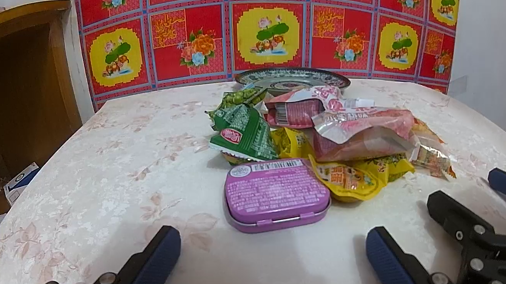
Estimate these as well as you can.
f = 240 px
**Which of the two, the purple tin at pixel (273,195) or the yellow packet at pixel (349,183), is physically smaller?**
The yellow packet

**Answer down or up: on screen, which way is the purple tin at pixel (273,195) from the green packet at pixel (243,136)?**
Down

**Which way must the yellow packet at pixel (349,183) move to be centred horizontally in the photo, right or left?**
Left

